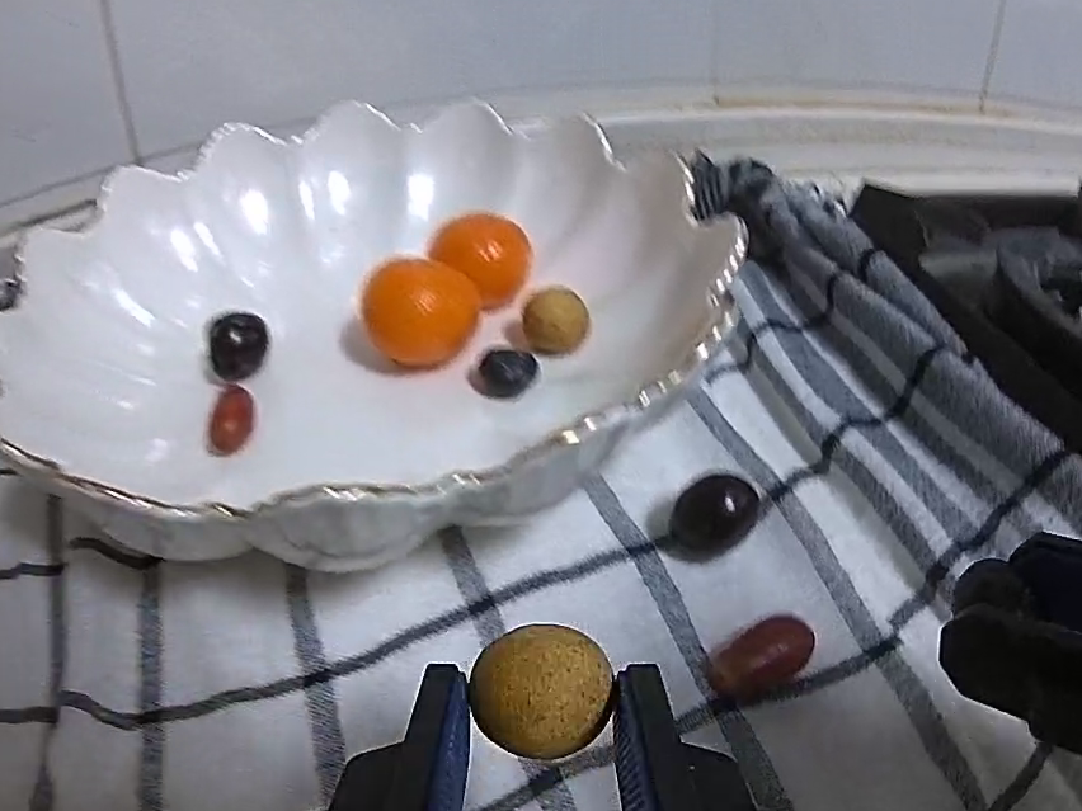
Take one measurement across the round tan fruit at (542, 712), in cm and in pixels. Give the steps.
Physical span ≈ 2.2 cm
Endpoints: (542, 623), (542, 764)
Apparent span = 764 − 623 = 141 px
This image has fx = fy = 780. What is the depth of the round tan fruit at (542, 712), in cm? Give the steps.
Depth = focal length × physical span / apparent span = 780 × 2.2 / 141 = 12.2 cm
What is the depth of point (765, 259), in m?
0.362
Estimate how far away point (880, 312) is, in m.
0.286
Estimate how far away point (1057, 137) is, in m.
0.518
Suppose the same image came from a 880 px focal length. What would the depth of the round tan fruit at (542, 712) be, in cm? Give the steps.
Depth = focal length × physical span / apparent span = 880 × 2.2 / 141 = 13.7 cm
